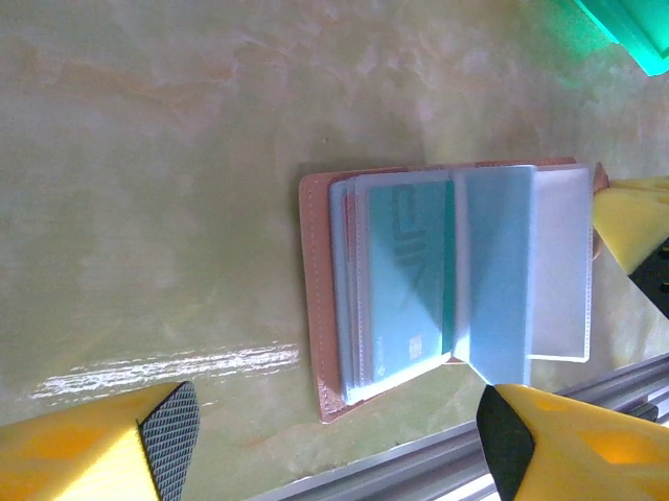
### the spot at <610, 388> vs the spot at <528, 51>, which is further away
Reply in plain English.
Looking at the spot at <610, 388> and the spot at <528, 51>, the one further back is the spot at <610, 388>.

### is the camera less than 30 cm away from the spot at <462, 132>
yes

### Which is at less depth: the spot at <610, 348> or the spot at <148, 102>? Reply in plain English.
From the camera's viewpoint, the closer of the spot at <610, 348> and the spot at <148, 102> is the spot at <148, 102>.

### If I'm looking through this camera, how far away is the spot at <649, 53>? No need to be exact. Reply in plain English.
The distance from the camera to the spot at <649, 53> comes out to 26 cm.

